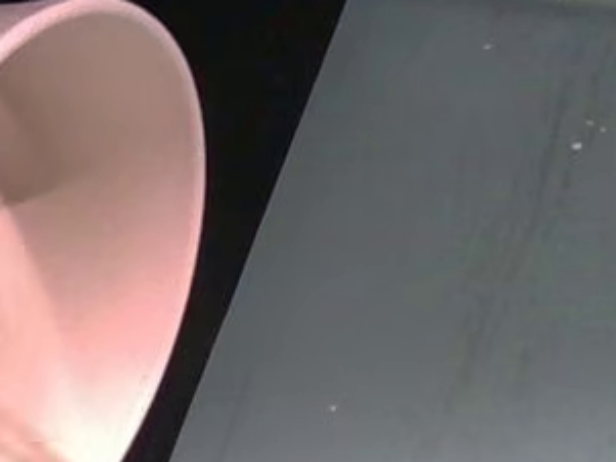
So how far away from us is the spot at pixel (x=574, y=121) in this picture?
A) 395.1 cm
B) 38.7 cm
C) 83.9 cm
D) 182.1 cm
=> C) 83.9 cm
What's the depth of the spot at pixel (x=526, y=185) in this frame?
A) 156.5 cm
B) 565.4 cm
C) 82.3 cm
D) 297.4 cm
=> C) 82.3 cm
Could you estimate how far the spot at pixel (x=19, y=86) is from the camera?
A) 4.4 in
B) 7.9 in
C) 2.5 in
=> B) 7.9 in
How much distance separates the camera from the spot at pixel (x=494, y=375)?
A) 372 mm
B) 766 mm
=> B) 766 mm
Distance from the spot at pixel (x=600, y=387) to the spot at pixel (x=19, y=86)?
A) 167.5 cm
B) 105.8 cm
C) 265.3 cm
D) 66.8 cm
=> D) 66.8 cm
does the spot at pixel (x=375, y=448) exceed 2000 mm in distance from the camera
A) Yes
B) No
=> B) No
